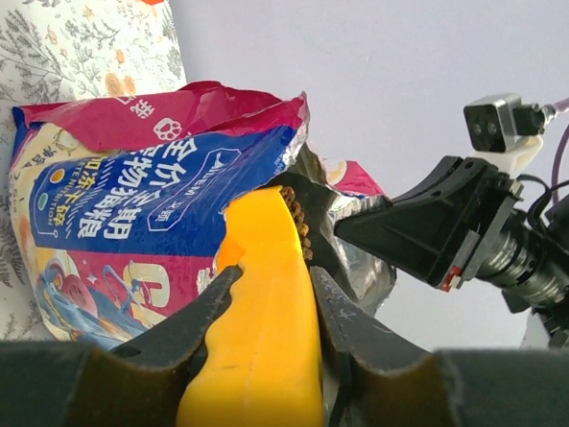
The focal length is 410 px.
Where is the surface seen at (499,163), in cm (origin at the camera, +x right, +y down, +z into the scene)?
(16.8, -3.9, 32.3)

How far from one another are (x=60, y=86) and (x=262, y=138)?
0.33 metres

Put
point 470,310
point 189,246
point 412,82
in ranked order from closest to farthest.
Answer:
point 189,246
point 412,82
point 470,310

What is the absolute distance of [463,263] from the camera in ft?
0.99

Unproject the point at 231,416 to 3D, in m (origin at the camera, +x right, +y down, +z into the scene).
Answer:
(-0.008, 0.032, 0.063)

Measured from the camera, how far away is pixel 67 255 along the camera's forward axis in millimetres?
267

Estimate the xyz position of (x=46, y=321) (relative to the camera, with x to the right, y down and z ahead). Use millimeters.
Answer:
(-199, 91, 338)

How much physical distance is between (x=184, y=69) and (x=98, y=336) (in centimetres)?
63.0

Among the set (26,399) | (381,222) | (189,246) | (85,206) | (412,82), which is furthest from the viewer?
(412,82)

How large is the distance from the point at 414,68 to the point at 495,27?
14.0cm

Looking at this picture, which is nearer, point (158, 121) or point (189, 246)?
point (189, 246)

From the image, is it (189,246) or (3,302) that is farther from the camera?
(3,302)

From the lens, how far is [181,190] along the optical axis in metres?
0.23

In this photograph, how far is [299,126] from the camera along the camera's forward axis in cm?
22.4

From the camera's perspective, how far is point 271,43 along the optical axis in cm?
76.4

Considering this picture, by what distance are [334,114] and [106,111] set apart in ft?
1.69

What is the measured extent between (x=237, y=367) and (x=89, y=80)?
0.52 meters

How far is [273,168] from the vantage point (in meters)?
0.21

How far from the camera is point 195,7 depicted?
30.35 inches

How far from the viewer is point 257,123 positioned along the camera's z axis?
237 mm

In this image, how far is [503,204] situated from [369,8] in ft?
1.80

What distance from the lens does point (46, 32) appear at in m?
0.44

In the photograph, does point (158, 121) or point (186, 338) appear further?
point (158, 121)
